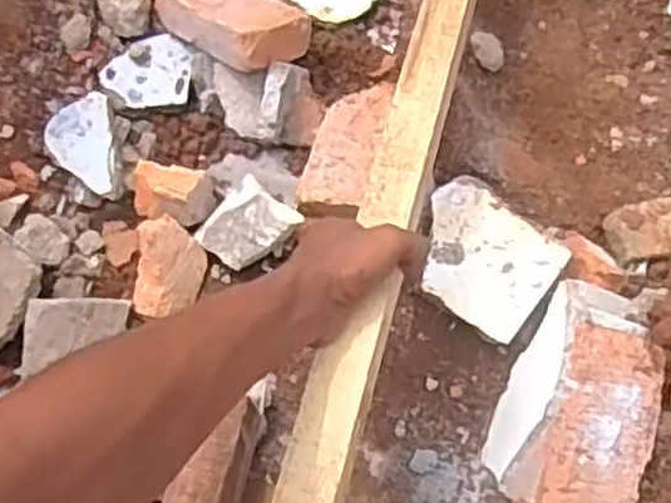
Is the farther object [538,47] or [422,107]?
[538,47]

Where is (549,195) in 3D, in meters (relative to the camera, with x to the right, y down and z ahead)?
(0.198, -0.053, 0.801)

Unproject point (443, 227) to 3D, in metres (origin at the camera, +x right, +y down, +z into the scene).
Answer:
(0.096, -0.022, 0.774)

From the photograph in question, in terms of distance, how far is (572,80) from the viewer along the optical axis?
2.839 feet

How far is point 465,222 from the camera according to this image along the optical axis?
771 mm

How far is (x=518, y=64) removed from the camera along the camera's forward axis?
2.857ft

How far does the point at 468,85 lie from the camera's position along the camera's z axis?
84.6cm

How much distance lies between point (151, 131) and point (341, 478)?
0.444 metres

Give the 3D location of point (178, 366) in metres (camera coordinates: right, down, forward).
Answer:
(-0.076, 0.055, 0.414)

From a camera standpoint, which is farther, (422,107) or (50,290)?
(50,290)

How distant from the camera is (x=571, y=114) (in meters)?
0.850

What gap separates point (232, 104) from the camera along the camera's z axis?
827mm

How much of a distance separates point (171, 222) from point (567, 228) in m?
0.366

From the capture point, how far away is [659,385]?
0.706 meters

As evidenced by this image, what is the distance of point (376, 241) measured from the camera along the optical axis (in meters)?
0.588

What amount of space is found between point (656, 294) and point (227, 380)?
0.439 m

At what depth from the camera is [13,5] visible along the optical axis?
861 millimetres

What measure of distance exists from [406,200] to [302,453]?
0.658ft

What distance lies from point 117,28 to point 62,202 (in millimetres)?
186

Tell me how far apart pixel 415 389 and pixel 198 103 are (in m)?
0.351

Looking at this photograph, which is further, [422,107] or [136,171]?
[136,171]
